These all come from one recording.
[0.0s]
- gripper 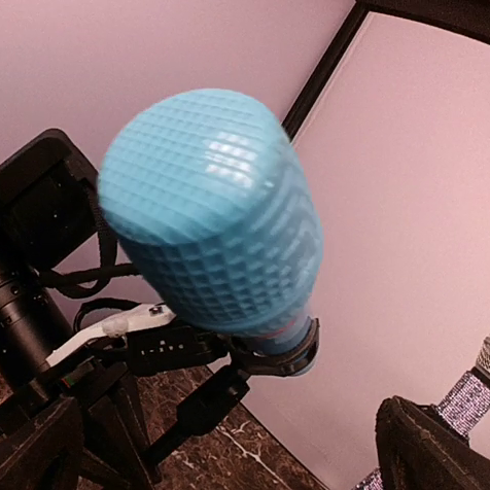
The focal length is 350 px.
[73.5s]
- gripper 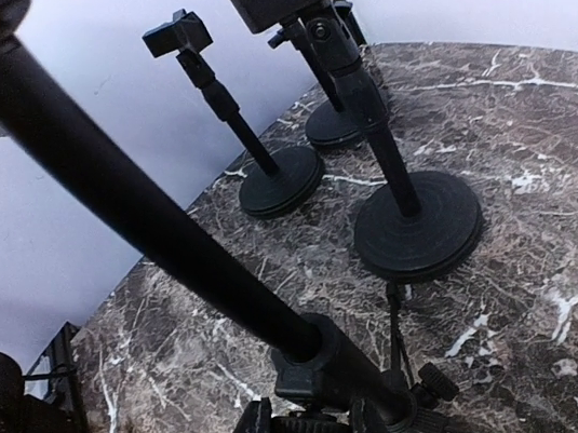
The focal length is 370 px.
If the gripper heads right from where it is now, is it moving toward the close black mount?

nope

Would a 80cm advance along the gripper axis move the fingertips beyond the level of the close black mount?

yep

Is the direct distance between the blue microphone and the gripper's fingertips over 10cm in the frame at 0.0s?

nope

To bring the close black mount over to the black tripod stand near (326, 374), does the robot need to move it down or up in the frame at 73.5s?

down

